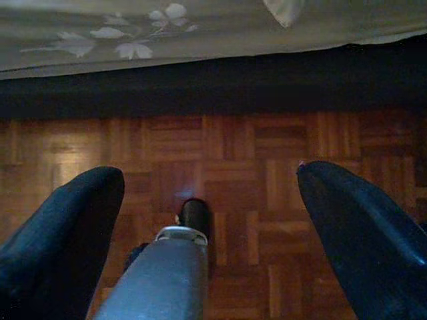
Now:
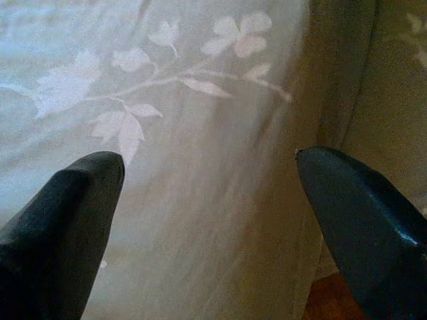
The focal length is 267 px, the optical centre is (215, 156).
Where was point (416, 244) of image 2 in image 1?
on the gripper
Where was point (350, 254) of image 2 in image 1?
on the gripper
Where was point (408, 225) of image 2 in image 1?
on the gripper
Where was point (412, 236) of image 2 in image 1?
on the gripper
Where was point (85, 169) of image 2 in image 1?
on the gripper
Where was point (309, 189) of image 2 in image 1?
on the gripper
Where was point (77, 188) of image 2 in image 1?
on the gripper
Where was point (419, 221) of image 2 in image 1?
on the gripper
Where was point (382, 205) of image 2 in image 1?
on the gripper
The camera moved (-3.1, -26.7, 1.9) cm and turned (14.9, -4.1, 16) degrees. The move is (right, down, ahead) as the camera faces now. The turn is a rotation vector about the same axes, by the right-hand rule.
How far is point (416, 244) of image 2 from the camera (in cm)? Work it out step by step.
Match in image 1: it moves with the camera, so can't triangulate
Depth by eye ≈ 5.5 cm
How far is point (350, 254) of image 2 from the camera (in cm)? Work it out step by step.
Match in image 1: it moves with the camera, so can't triangulate
Depth by eye ≈ 7.4 cm
